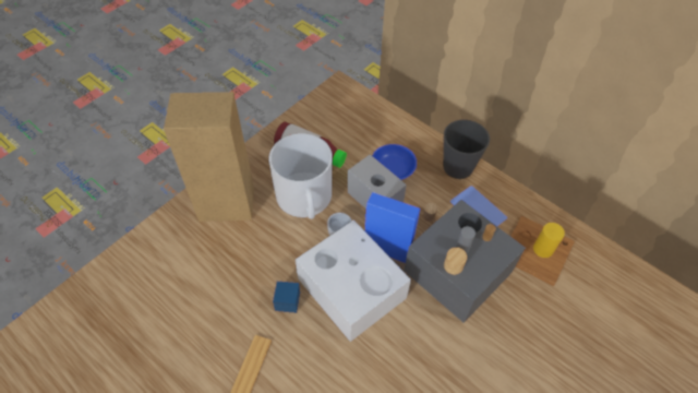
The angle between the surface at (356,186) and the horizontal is 89°.
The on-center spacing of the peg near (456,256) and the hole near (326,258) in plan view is 0.186 metres.
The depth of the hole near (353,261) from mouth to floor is 0.007 metres.
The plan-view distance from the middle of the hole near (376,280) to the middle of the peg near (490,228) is 0.179 metres.
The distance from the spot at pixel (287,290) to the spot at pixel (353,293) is 0.104 metres.
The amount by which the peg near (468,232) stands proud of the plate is 0.044 metres.
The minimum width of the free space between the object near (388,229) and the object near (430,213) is 0.069 metres.
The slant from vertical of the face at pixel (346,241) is 90°.
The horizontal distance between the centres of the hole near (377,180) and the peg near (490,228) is 0.197 metres.
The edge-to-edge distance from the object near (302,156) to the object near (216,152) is 0.038 metres.
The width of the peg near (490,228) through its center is 0.014 metres.
